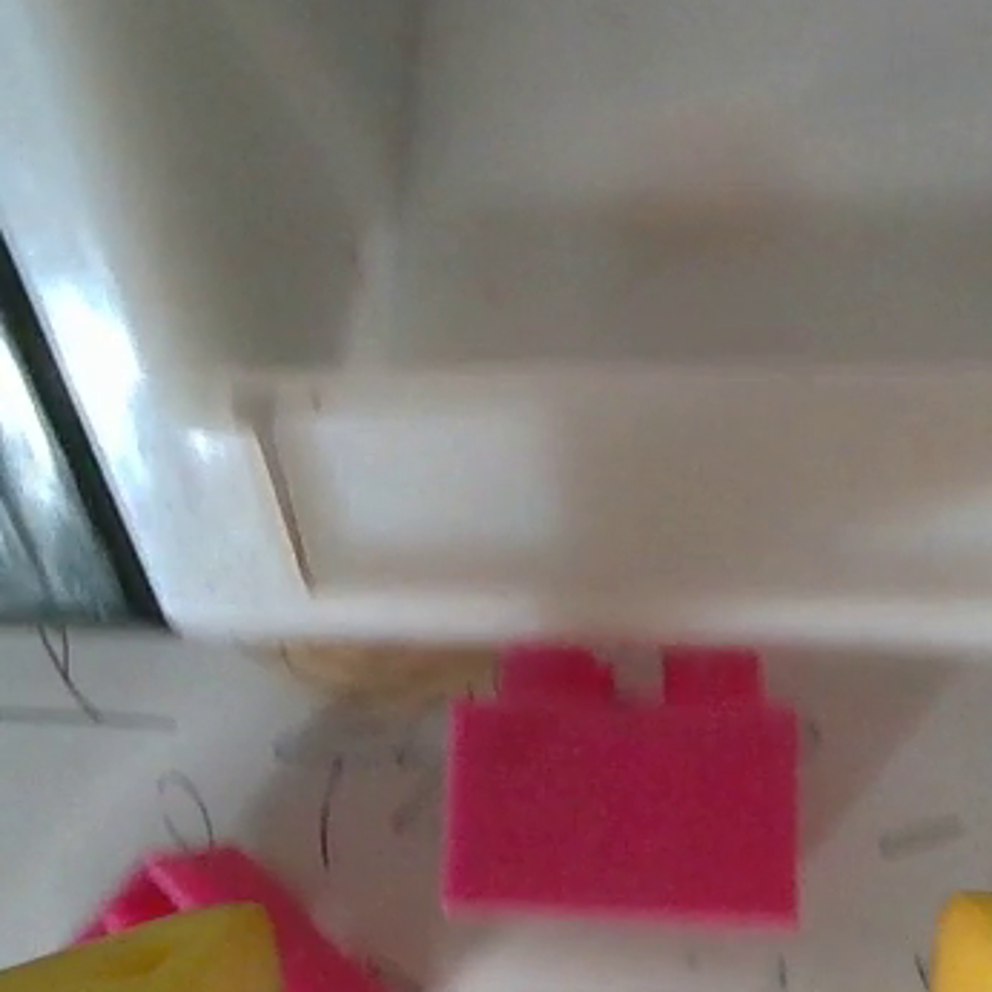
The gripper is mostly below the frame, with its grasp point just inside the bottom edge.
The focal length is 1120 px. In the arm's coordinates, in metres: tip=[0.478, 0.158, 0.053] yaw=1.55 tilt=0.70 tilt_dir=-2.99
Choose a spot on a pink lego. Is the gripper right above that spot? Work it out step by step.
Pink lego: at (600, 804)
Going straight down, the gripper lands at: (612, 951)
Offset right in the image: about -0.001 m
Offset up in the image: about 0.012 m
Image right, in the arm's axes = (cos(yaw), sin(yaw)) = (cos(1.55), sin(1.55)) = (0.021, 1.000)
Image up, in the arm's axes = (-sin(yaw), cos(yaw)) = (-1.000, 0.021)
Move = offset right * image right + offset up * image up = -0.001 * (0.021, 1.000) + 0.012 * (-1.000, 0.021) = (-0.012, -0.001) m
Target = tip + move = (0.478, 0.158) + (-0.012, -0.001) = (0.466, 0.157) m
Distance to move = sqrt((-0.012)^2 + (-0.001)^2) = 0.012 m
Lined up (within 0.02 m)? 0.012 < 0.02, so yes
